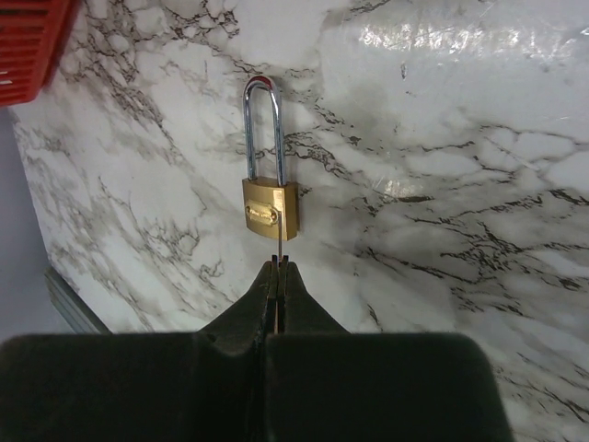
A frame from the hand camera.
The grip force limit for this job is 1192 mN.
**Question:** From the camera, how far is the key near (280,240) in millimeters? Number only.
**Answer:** 173

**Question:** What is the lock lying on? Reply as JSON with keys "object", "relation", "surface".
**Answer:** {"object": "lock", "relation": "on", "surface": "white marble-patterned surface"}

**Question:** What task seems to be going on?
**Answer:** The gripper seems to be bringing a thin key to a brass padlock.

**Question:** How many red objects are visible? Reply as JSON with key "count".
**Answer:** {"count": 1}

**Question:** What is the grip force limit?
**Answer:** 1192 mN

